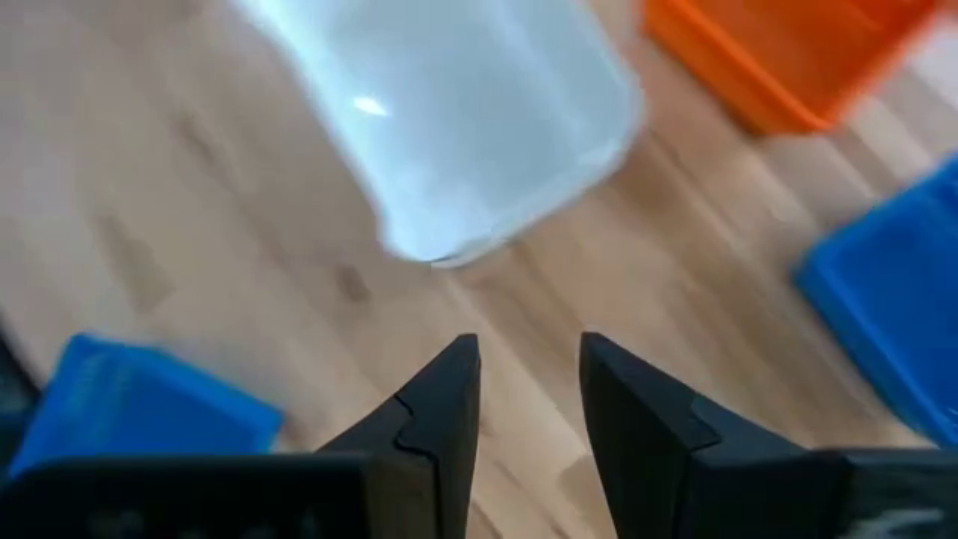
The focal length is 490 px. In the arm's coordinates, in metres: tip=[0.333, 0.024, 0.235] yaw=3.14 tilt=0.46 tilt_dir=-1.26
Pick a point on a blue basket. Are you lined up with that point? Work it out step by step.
Blue basket: at (876, 279)
Where the gripper would land: (553, 325)
Error right in the picture ≈ 0.217 m
Error up in the picture ≈ 0.031 m
Picture right, in the arm's axes = (cos(yaw), sin(yaw)) = (cos(3.14), sin(3.14)) = (-1.000, 0.002)
Picture up, in the arm's axes = (-sin(yaw), cos(yaw)) = (-0.002, -1.000)
Move = error right * picture right + error up * picture up = 0.217 * (-1.000, 0.002) + 0.031 * (-0.002, -1.000) = (-0.217, -0.031) m
New position = tip + move = (0.333, 0.024) + (-0.217, -0.031) = (0.116, -0.007) m
Distance to move = sqrt((-0.217)^2 + (-0.031)^2) = 0.219 m
Lined up (within 0.02 m)? 0.219 >= 0.02, so no
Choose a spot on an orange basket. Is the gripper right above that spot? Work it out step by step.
Orange basket: at (789, 57)
Where the gripper would land: (553, 325)
Error right in the picture ≈ 0.169 m
Error up in the picture ≈ 0.188 m
Picture right, in the arm's axes = (cos(yaw), sin(yaw)) = (cos(3.14), sin(3.14)) = (-1.000, 0.002)
Picture up, in the arm's axes = (-sin(yaw), cos(yaw)) = (-0.002, -1.000)
Move = error right * picture right + error up * picture up = 0.169 * (-1.000, 0.002) + 0.188 * (-0.002, -1.000) = (-0.169, -0.188) m
New position = tip + move = (0.333, 0.024) + (-0.169, -0.188) = (0.164, -0.164) m
Distance to move = sqrt((-0.169)^2 + (-0.188)^2) = 0.253 m
Lined up (within 0.02 m)? 0.253 >= 0.02, so no
